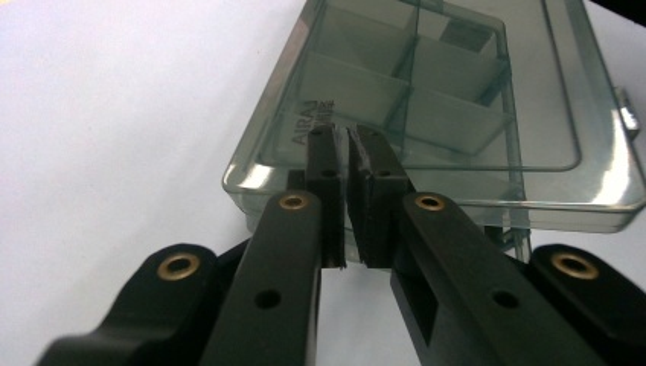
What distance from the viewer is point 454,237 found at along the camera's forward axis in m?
0.066

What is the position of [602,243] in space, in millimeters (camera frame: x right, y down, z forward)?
(176, 38, 204)

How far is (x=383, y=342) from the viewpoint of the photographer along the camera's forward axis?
15.2cm

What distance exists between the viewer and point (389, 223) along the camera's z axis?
0.087 m

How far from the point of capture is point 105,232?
15.6cm

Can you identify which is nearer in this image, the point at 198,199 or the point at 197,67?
the point at 198,199

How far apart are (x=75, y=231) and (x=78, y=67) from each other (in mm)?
111

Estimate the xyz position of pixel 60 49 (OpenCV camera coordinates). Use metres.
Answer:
(-0.165, -0.084, 0.207)

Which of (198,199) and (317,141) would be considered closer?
(317,141)

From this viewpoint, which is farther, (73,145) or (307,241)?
(73,145)

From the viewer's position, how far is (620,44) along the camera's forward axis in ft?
1.091

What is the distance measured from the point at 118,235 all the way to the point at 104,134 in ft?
0.206

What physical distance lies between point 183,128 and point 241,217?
67 mm

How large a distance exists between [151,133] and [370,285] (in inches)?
5.81

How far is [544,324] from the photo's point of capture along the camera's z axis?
47 millimetres

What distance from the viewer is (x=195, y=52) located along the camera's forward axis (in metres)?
0.226

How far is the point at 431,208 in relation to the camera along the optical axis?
3.02 inches

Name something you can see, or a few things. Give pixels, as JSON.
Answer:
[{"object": "lid", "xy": [425, 92]}]
